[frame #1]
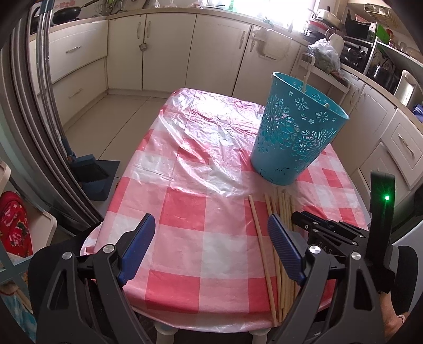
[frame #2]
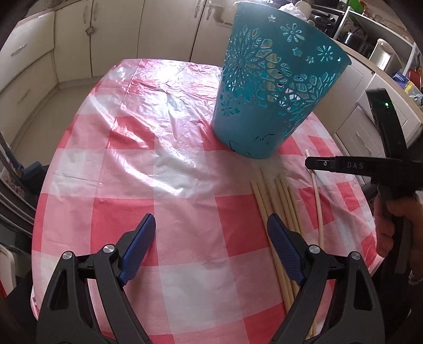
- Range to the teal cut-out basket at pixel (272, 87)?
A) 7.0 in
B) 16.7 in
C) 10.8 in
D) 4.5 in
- D
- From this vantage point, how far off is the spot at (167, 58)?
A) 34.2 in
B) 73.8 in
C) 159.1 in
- A
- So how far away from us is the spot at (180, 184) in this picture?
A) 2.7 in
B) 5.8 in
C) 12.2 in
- B
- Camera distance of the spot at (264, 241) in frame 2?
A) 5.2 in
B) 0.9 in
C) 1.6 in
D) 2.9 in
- A
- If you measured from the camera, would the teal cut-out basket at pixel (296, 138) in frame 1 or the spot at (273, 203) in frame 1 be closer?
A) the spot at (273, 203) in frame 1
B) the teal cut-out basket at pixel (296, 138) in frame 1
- B
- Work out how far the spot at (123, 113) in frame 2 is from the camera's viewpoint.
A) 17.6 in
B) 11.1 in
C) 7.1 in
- C
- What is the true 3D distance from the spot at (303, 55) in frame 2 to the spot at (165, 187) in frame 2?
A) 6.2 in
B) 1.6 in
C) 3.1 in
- A
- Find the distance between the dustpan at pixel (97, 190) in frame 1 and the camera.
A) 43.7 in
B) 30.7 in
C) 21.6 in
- C
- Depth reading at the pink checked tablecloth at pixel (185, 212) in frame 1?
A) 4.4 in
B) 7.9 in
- B
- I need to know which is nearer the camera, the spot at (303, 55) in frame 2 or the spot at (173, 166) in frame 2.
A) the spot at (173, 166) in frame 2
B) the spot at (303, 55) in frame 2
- B
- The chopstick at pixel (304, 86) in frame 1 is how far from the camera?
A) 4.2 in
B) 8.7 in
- B
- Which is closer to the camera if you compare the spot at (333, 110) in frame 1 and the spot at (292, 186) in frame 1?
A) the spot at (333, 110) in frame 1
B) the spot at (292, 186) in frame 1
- A
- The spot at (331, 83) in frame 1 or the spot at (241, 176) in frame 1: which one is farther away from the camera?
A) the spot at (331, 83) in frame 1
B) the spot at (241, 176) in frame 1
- A
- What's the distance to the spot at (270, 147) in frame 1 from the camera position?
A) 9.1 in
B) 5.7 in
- A
